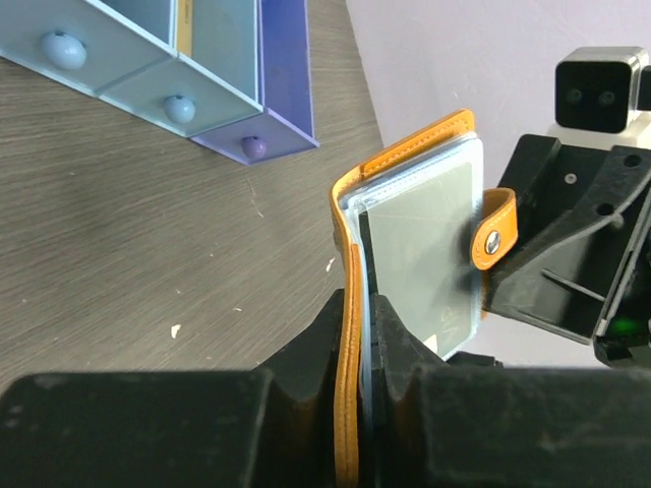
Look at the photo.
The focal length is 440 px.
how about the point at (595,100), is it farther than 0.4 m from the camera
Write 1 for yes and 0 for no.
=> 0
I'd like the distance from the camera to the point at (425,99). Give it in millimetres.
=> 702 mm
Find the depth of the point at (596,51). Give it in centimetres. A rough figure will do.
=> 23 cm
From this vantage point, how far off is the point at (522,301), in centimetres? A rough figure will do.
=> 18 cm
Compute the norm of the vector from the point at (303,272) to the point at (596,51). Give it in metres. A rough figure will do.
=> 0.32 m
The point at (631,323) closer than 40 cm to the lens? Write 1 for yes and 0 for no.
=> 1
